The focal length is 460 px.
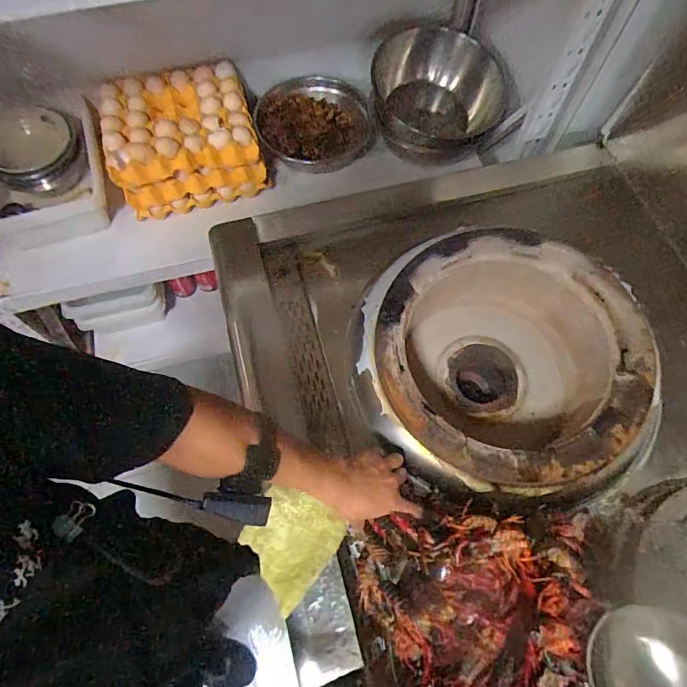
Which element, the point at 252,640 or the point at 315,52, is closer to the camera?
the point at 315,52

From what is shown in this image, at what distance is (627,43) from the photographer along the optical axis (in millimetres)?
749

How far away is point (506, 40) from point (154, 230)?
0.777 meters

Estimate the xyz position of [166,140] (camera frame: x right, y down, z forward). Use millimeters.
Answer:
(-328, -377, 849)

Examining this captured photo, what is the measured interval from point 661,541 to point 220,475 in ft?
1.812

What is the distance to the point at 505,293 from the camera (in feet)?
2.570

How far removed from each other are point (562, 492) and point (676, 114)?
29.10 inches

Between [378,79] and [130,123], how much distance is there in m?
0.544

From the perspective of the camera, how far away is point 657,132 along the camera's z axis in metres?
0.871

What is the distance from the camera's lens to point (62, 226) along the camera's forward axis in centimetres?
88.3

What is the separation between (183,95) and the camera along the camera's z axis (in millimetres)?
876

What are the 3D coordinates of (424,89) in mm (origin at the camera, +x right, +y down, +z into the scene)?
(182, -572, 1030)

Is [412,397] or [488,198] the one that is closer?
[412,397]

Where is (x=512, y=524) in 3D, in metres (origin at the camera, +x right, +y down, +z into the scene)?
(0.192, 0.206, 0.521)

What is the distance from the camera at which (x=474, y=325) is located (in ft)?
2.823

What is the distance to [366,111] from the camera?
1057 millimetres

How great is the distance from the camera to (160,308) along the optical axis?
121.9 cm

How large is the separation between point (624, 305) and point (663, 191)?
32.4 cm

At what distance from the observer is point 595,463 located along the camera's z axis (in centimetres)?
59.2

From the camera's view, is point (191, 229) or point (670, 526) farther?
point (191, 229)

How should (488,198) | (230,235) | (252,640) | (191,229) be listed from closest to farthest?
(230,235) → (488,198) → (191,229) → (252,640)

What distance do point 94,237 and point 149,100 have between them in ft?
0.937

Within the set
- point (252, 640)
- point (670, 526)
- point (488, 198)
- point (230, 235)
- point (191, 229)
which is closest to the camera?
point (670, 526)
